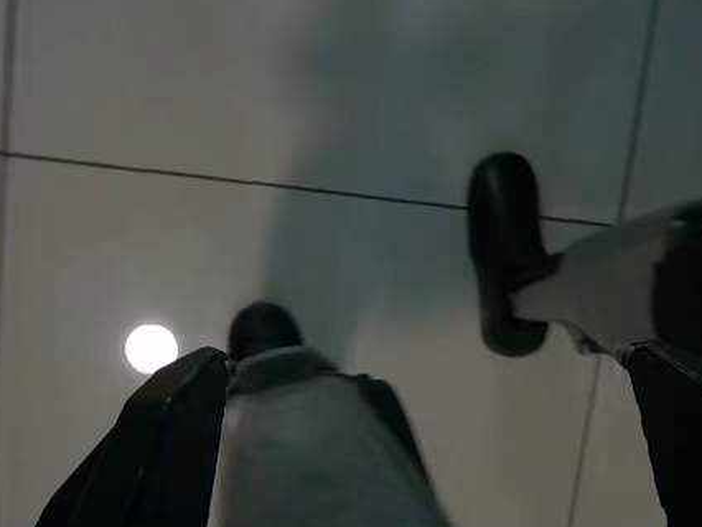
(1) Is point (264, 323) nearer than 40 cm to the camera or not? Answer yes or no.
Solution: No.
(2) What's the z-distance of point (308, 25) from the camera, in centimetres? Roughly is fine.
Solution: Approximately 56 cm.
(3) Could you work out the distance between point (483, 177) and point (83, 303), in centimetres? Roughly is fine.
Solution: Approximately 37 cm.
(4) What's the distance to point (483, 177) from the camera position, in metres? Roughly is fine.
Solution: Approximately 0.61 m.
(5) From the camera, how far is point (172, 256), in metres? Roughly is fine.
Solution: Approximately 0.57 m.
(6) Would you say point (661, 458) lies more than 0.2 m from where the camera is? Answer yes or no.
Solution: No.
